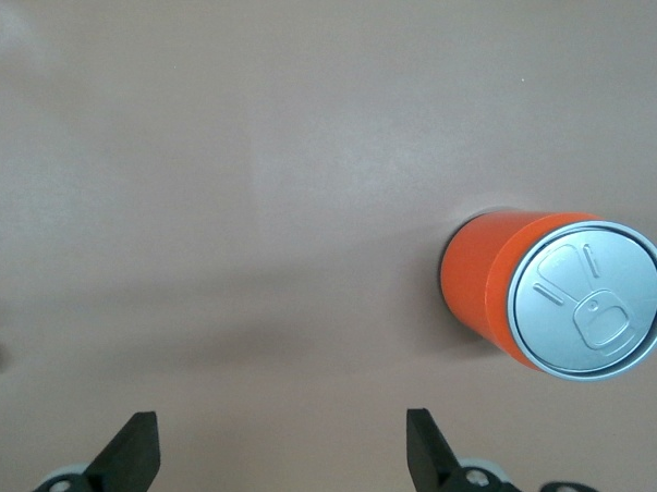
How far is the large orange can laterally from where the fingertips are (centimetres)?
Right: 25.8 cm
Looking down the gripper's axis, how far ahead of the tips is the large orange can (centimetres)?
25.4 cm
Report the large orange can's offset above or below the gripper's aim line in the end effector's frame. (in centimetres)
Up: 0.5 cm
